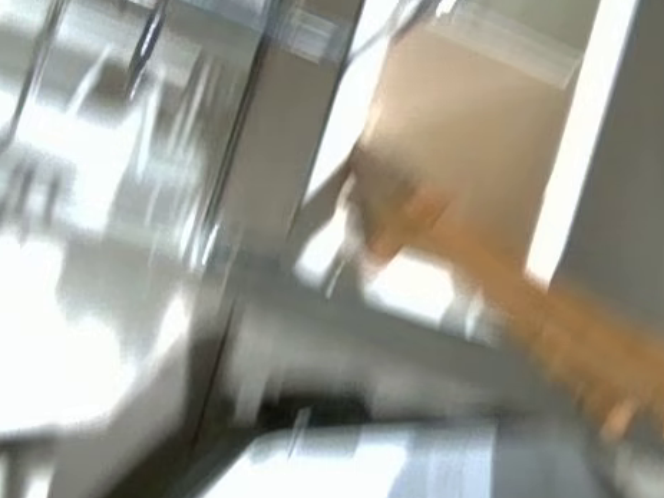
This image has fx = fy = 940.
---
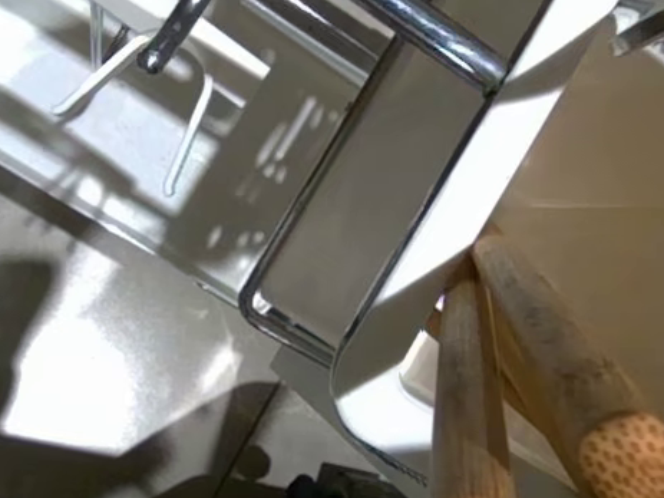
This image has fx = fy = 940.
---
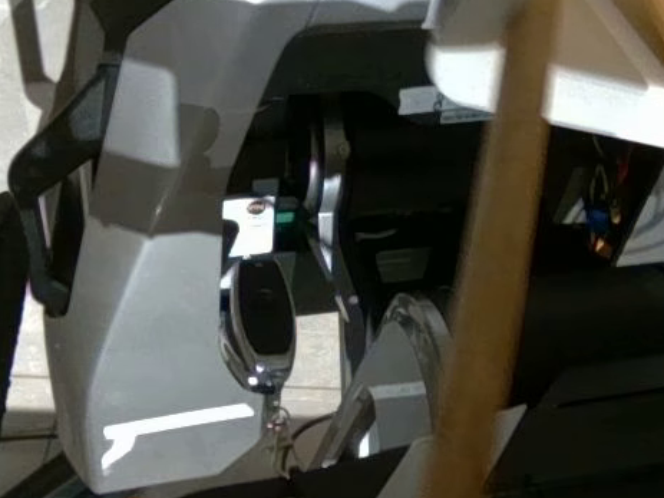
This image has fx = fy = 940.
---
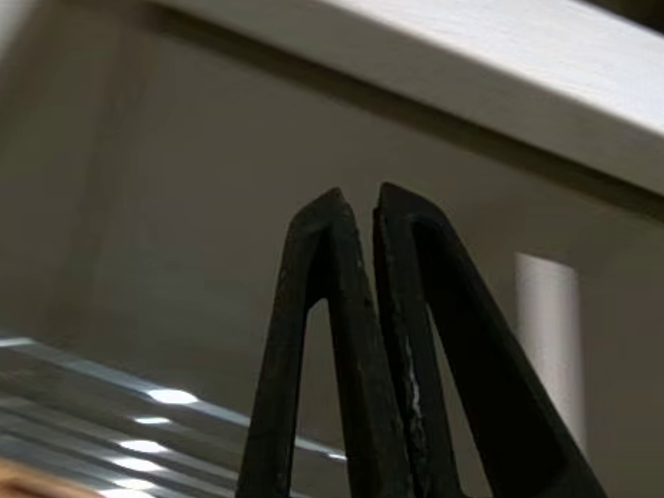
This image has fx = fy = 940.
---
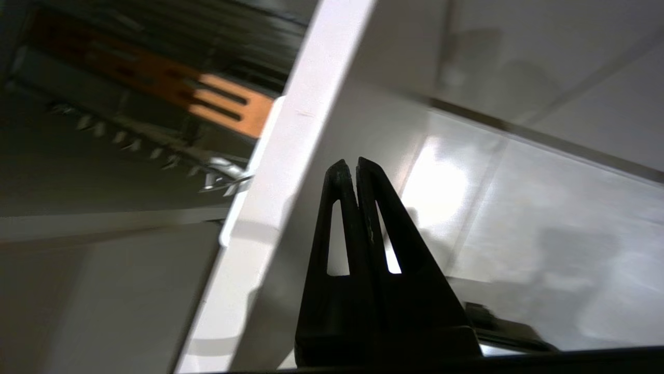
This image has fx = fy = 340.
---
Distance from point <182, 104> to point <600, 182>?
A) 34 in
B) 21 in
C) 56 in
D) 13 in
A) 34 in
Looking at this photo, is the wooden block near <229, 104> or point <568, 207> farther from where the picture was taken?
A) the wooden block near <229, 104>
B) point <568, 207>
B) point <568, 207>
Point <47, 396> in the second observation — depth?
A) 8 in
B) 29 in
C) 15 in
B) 29 in
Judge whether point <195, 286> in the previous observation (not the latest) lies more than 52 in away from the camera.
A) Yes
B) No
B) No
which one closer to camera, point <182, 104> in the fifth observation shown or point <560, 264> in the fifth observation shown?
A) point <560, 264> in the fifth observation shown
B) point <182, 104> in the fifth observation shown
B) point <182, 104> in the fifth observation shown
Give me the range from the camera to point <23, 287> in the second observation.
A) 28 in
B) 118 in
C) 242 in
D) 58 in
A) 28 in
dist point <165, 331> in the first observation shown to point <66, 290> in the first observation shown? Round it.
4 in.
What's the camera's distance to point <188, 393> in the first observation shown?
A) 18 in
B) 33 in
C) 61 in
B) 33 in
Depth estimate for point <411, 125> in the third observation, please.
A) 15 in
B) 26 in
B) 26 in
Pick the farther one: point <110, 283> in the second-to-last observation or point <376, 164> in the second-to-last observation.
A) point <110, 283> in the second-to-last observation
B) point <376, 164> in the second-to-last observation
A) point <110, 283> in the second-to-last observation
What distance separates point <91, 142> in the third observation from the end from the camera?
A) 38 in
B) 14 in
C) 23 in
C) 23 in
